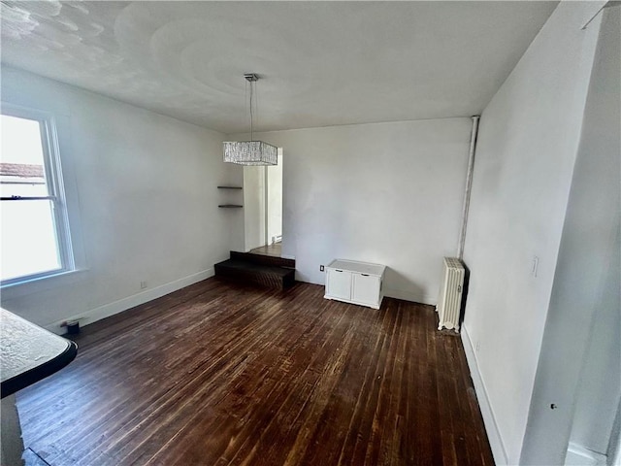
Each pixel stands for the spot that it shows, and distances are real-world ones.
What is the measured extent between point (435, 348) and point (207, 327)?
8.45ft

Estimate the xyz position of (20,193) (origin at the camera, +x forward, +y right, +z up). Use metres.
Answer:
(2.49, -2.79, 0.38)

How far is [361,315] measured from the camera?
3.50 metres

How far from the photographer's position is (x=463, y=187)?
3.51 m

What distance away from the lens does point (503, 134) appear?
2.19m

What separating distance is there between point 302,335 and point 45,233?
116 inches

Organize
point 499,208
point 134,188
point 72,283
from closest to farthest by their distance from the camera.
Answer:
point 499,208, point 72,283, point 134,188

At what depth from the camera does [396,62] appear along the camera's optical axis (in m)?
1.99

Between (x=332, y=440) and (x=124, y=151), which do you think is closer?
(x=332, y=440)

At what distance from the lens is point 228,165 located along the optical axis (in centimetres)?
498

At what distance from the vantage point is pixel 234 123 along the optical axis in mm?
4066

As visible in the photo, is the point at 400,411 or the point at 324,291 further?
the point at 324,291

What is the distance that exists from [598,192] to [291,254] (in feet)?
13.1

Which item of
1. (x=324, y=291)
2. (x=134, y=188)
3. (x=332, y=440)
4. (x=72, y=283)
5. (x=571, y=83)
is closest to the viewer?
(x=571, y=83)

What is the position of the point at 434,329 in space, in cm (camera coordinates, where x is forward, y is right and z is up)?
(315, 151, -118)

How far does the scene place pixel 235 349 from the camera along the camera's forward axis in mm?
2645

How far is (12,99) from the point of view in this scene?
2.33m

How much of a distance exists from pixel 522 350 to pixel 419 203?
2.62 m

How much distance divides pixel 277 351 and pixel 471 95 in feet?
10.7

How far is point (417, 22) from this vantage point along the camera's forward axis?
1.52 m

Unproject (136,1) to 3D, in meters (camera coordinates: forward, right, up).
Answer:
(1.42, -0.95, 1.27)

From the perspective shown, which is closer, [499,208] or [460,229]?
[499,208]

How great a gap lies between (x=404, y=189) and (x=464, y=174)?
2.56 feet
